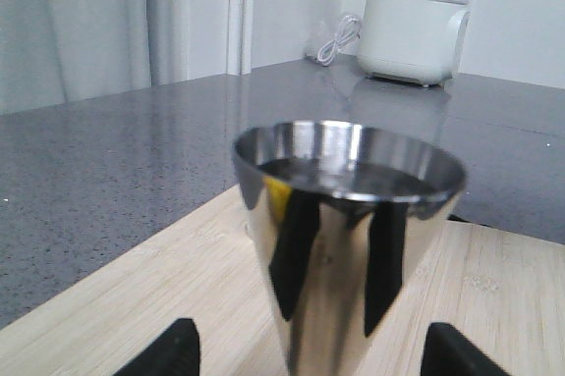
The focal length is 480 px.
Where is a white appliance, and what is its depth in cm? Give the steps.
Location: (411, 38)
Opposite edges: (362, 28), (461, 45)
Apparent size = √((461 - 362)² + (45 - 28)²) = 100 px
True size ≈ 20.1 cm
Depth = focal length × true size / apparent size = 480 × 20.1 / 100 = 96.5 cm
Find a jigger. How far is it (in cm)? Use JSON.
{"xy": [348, 201], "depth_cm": 7.6}
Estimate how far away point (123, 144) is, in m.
0.487
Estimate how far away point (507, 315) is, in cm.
25.5
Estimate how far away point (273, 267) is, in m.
0.093
